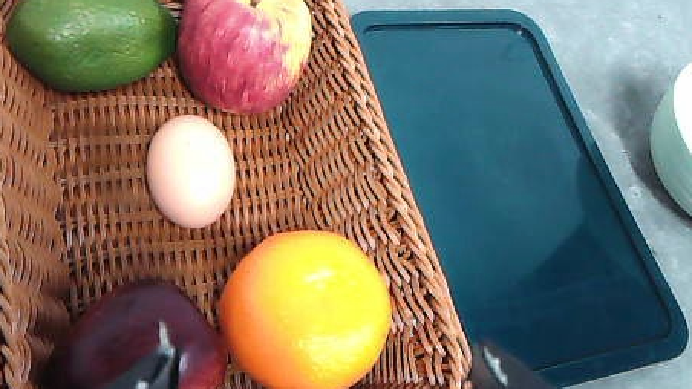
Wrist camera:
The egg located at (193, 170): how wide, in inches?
approx. 1.7 inches

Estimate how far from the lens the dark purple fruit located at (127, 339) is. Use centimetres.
approx. 26.7 centimetres

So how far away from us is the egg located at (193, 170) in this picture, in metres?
approx. 0.336 metres

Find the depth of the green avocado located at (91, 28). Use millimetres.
approx. 342 millimetres

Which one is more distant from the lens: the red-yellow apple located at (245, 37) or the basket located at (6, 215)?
the red-yellow apple

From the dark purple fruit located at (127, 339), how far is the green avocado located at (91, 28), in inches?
approx. 6.3 inches

